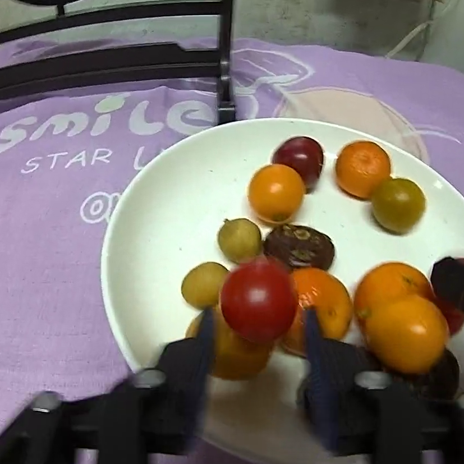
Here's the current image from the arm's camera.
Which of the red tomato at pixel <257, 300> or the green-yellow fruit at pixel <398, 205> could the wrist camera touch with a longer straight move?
the green-yellow fruit

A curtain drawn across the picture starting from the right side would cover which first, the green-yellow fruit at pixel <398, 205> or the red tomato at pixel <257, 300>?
the green-yellow fruit

